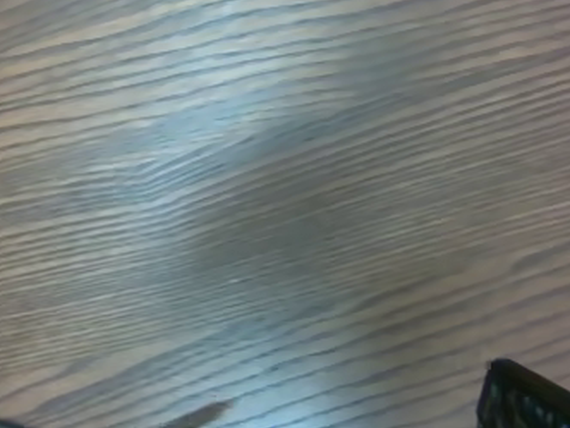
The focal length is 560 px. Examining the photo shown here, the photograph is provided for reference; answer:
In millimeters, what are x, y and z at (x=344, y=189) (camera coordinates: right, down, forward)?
(28, -12, 279)

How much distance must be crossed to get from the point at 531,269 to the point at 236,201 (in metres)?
0.148

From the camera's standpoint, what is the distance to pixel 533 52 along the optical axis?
0.275 metres

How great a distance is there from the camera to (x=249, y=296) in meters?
0.284

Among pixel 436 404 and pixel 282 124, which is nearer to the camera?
pixel 282 124

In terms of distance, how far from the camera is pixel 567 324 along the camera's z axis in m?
0.295

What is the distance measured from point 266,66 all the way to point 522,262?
0.515ft

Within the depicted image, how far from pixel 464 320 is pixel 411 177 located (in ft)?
0.249

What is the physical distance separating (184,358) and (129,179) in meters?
0.096

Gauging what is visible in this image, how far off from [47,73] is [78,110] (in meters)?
0.024

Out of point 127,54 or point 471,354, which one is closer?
point 127,54

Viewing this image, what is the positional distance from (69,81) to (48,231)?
76 mm

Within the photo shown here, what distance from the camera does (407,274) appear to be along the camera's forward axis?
0.287m

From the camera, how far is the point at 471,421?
30.0 centimetres

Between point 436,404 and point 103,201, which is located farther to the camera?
point 436,404

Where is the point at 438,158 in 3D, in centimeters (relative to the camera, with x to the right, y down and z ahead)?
(7.3, -2.7, 27.9)

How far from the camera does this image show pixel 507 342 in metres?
0.295

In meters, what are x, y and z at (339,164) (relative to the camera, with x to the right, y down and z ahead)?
(0.026, -0.025, 0.277)

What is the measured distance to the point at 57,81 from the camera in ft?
0.858

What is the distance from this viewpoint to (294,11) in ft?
0.867

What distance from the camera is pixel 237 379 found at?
0.290 meters
